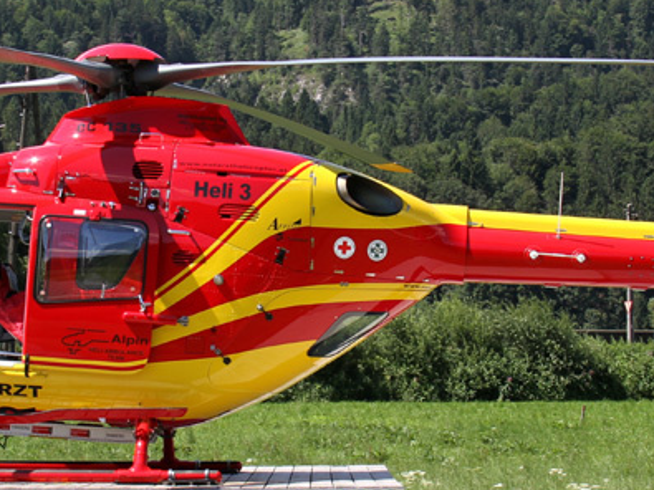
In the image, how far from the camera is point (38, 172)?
1328 centimetres

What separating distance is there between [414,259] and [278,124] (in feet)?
6.61

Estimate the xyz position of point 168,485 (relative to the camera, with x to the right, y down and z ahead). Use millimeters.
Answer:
(-1545, 2342, 12538)

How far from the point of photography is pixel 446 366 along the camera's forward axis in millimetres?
45700

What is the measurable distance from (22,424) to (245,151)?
360 cm

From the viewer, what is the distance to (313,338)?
13440 mm

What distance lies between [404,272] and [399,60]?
2188mm

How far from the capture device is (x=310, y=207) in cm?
1334

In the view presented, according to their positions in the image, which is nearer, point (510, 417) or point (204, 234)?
point (204, 234)

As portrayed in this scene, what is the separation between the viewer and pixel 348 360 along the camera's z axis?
4515 cm

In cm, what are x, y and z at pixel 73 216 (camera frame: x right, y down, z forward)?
(-253, -29, 1297)

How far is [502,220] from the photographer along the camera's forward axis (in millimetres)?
13949

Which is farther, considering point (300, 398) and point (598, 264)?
point (300, 398)

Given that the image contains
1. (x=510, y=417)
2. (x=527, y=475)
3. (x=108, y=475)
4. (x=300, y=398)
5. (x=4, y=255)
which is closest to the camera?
(x=108, y=475)

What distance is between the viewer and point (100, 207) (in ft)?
42.7

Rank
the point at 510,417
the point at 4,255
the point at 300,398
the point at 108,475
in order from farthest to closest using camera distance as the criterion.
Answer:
the point at 300,398, the point at 510,417, the point at 4,255, the point at 108,475

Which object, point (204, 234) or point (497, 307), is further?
point (497, 307)

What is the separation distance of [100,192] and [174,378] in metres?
2.01

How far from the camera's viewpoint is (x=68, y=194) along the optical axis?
1306cm

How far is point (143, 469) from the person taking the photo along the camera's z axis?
12687 millimetres

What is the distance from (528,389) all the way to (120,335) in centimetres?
3495

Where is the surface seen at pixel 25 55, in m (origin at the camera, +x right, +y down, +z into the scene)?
(-2.92, -1.83, 12.62)

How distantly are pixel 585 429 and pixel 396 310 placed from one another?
18359 millimetres
